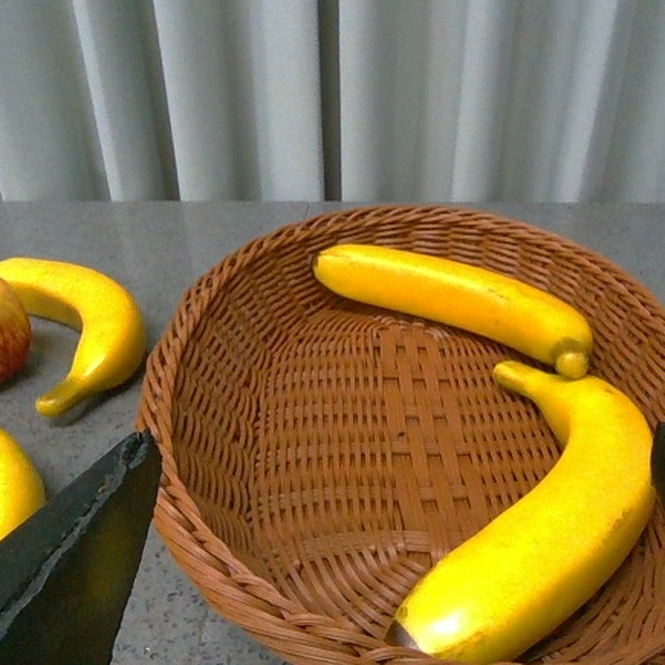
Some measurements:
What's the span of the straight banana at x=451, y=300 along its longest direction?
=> 17.6 cm
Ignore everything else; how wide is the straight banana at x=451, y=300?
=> 4.0 cm
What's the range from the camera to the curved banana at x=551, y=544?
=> 21.6 cm
